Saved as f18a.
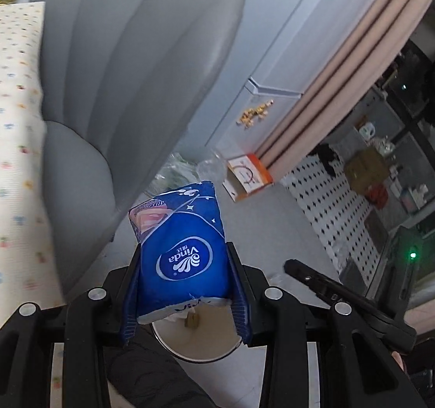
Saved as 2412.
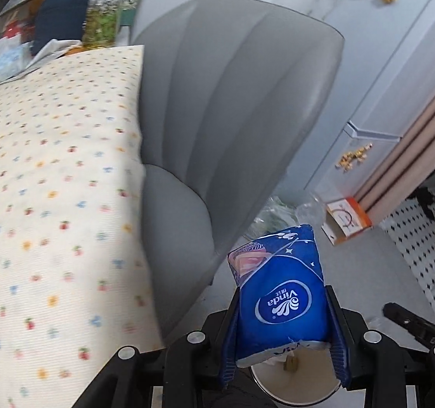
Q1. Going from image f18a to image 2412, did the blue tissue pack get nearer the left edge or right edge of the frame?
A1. Right edge.

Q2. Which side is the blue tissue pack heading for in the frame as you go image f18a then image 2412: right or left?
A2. Right.

